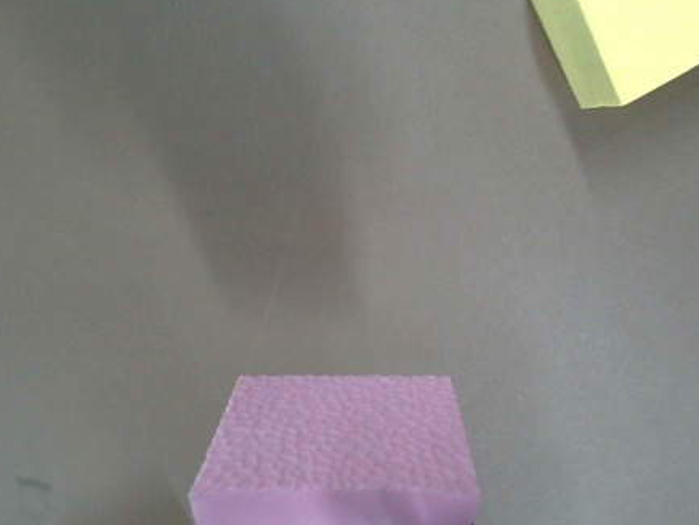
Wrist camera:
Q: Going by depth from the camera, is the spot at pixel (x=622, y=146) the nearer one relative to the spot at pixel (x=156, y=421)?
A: yes
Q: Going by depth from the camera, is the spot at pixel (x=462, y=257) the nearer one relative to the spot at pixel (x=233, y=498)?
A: no
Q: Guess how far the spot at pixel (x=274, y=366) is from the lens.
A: 0.321 m.
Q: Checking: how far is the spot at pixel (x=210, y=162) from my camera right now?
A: Close to 0.303 m.
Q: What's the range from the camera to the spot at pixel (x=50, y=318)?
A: Maybe 0.329 m.
